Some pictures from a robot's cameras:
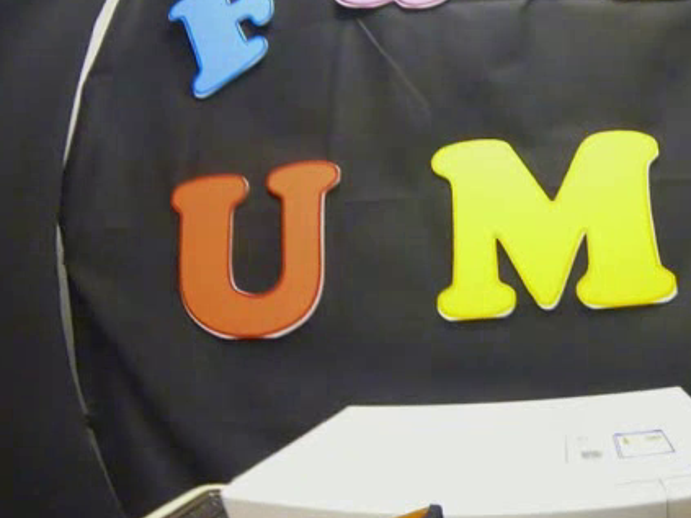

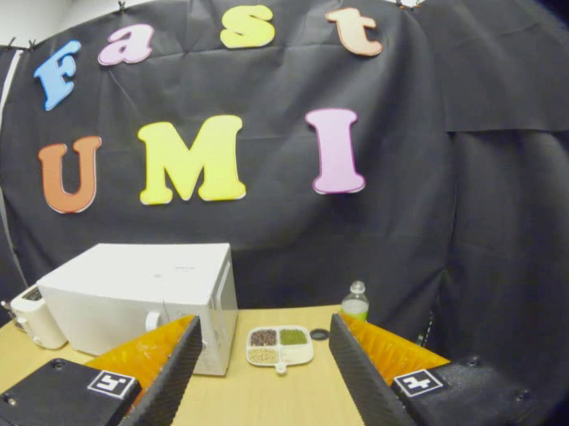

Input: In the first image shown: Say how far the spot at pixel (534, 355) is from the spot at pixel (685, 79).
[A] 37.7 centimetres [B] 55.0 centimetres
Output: B
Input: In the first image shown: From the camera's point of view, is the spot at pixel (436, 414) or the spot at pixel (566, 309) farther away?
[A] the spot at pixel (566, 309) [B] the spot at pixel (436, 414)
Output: A
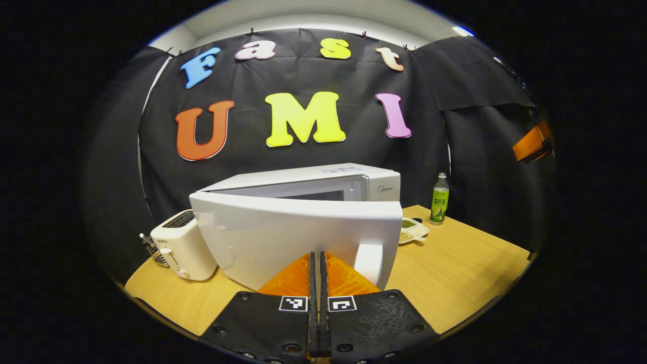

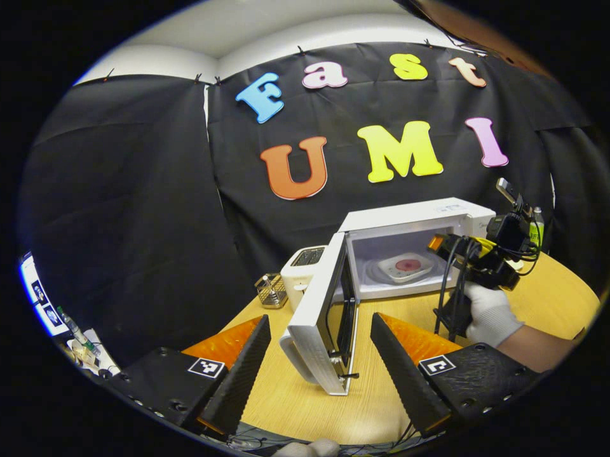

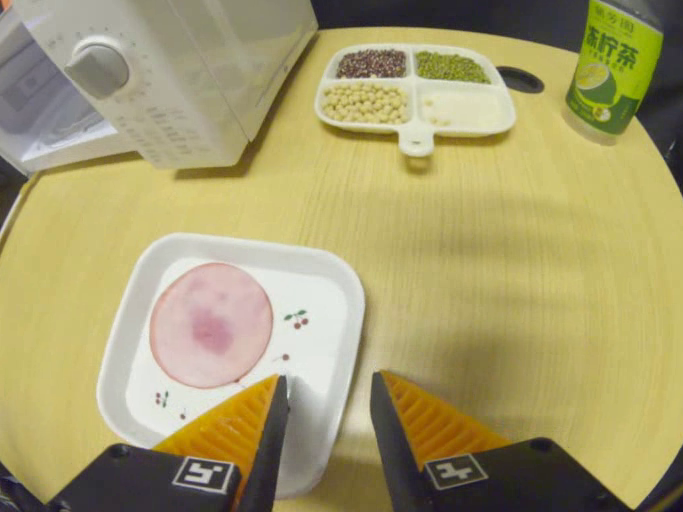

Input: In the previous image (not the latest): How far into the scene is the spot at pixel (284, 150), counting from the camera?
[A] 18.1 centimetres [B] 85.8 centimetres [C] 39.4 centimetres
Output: B
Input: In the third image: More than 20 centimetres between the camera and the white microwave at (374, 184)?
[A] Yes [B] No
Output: A
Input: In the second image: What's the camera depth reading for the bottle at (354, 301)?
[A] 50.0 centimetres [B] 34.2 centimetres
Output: A
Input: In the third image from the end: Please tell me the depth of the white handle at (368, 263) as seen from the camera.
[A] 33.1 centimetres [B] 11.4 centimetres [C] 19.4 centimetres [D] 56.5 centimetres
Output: B
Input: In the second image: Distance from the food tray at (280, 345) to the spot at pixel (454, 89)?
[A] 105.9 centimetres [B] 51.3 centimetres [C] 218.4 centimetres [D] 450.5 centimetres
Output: A
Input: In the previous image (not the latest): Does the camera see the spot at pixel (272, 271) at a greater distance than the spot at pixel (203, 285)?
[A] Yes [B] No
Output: A
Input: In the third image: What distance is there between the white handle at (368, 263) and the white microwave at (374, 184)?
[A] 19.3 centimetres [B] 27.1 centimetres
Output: A
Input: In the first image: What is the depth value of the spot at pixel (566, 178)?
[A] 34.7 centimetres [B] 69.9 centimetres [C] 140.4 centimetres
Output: B
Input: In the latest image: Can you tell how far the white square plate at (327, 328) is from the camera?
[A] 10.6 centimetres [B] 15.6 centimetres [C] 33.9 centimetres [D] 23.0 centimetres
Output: B
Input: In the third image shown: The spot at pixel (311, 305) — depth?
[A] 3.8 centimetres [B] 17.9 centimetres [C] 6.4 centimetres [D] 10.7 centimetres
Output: C
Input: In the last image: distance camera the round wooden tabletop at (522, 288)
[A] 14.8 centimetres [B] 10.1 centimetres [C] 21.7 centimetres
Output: A
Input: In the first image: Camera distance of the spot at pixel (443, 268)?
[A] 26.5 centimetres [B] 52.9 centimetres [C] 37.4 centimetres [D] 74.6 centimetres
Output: D
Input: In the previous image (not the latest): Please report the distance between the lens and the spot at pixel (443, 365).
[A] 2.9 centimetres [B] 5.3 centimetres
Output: B
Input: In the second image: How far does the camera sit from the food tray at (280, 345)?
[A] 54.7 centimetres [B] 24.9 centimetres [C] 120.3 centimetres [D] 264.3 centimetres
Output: A
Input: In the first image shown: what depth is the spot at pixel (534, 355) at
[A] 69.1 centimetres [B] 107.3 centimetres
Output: A
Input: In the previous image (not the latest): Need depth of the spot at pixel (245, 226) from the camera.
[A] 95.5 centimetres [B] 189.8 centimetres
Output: A
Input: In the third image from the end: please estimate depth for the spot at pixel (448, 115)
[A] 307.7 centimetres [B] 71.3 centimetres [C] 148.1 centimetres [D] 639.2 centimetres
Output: B
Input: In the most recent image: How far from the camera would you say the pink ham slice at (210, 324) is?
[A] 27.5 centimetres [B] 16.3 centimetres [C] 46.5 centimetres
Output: B
